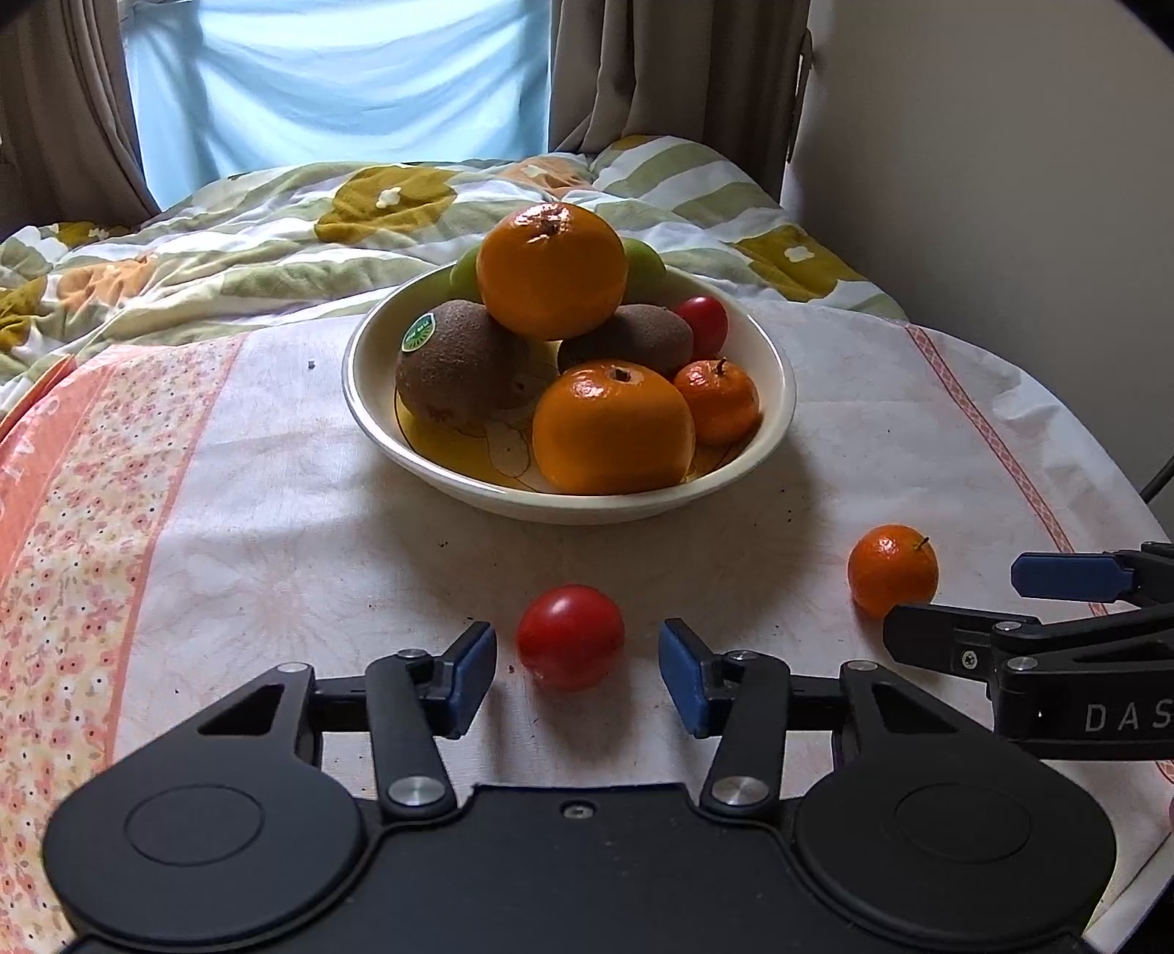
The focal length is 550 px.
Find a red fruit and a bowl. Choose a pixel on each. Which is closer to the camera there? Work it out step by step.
Red fruit: at (572, 630), depth: about 14.3 cm
Bowl: at (373, 349), depth: about 23.3 cm
Comparison: 14.3 < 23.3
Closer to the camera: red fruit
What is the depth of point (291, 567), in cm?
18.7
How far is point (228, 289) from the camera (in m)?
0.634
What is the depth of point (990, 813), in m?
0.046
